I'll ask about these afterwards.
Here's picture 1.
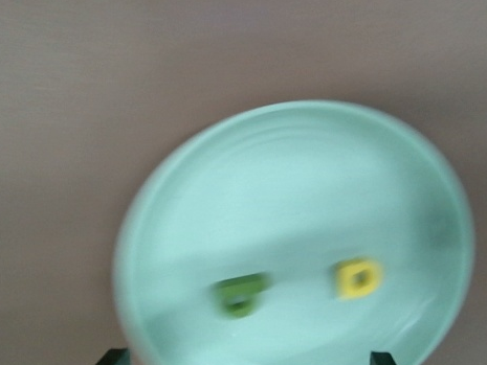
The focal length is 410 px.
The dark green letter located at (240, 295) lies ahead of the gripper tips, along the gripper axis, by 8.2 centimeters.
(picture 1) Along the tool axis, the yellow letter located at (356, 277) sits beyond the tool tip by 9.3 centimeters.
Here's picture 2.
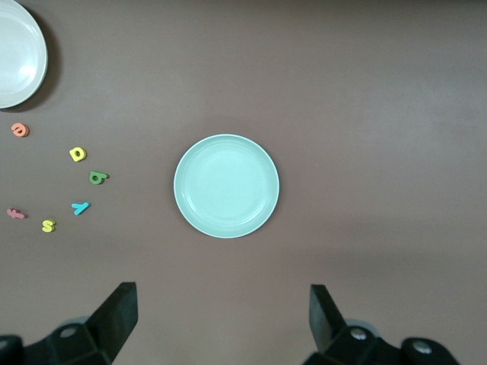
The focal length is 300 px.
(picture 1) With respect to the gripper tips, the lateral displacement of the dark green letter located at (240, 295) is 1.3 centimeters to the left.
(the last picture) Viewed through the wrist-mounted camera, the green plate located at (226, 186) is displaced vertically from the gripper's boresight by 0.6 centimeters up.
